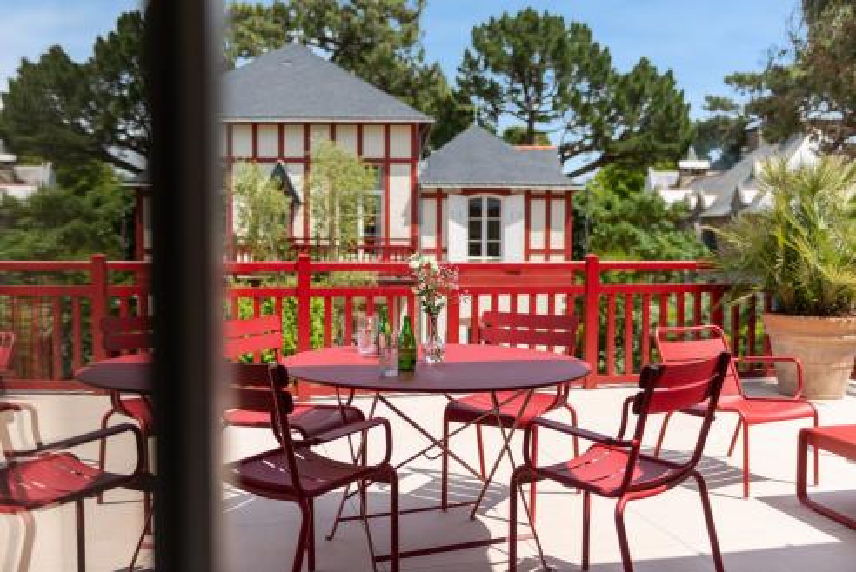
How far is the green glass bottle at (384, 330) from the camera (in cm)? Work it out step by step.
Edges: (382, 305), (383, 352)
True size ≈ 20.0 cm
Size in pixels = √((383 − 382)² + (352 − 305)²) = 47 px
Focal length ≈ 840 px
Distance from the camera = focal length × true size / size in pixels = 840 × 20.0 / 47 = 357.4 cm
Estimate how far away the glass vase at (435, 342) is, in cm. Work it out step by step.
Edges: (433, 315), (433, 364)
True size ≈ 21.0 cm
Size in pixels = 364 − 315 = 49 px
Distance from the camera = focal length × true size / size in pixels = 840 × 21.0 / 49 = 360.0 cm
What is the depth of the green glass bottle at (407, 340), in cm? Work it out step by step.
Edges: (408, 315), (407, 372)
True size ≈ 22.4 cm
Size in pixels = √((408 − 407)² + (372 − 315)²) = 57 px
Distance from the camera = focal length × true size / size in pixels = 840 × 22.4 / 57 = 330.1 cm
